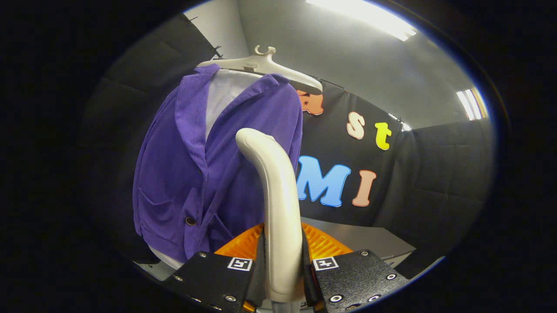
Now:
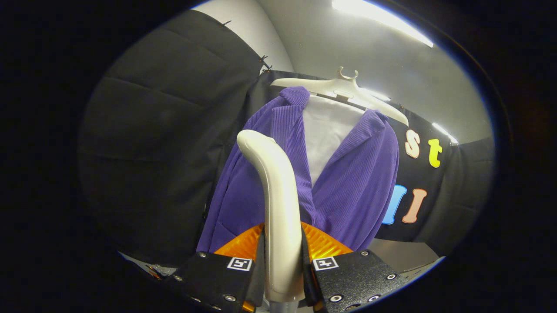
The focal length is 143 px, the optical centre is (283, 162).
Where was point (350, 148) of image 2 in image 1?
[237, 104]
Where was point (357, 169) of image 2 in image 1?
[244, 122]
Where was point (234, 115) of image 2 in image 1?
hidden
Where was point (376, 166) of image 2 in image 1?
[269, 121]
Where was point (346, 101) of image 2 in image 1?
[252, 71]
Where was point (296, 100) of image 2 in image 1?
[204, 74]
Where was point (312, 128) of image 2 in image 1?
[212, 94]
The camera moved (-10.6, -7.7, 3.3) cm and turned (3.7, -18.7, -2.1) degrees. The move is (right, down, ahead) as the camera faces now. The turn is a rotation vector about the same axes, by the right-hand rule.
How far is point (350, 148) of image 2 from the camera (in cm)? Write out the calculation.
Same point in image 1: (237, 104)
Lens distortion: too large to triangulate
Estimated depth ≈ 20.7 cm
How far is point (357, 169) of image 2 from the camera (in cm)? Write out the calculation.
Same point in image 1: (244, 122)
Lens distortion: too large to triangulate
Estimated depth ≈ 21.1 cm
